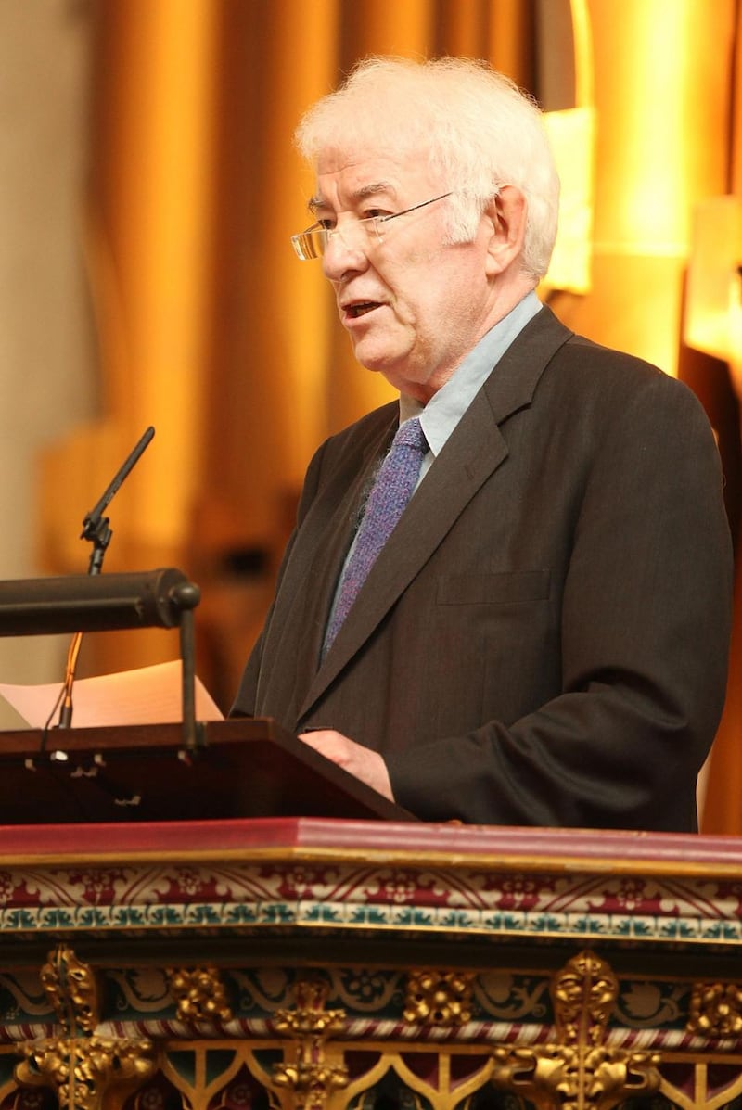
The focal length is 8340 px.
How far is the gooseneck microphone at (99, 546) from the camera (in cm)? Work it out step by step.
Edges: (145, 430), (57, 727)
Physical size parallel to the image plane ≈ 23.2 cm
Apparent size = √((145 − 57)² + (727 − 430)²) = 310 px
Distance from the camera = focal length × physical size ÷ apparent size = 8340 × 23.2 ÷ 310 = 624.2 cm
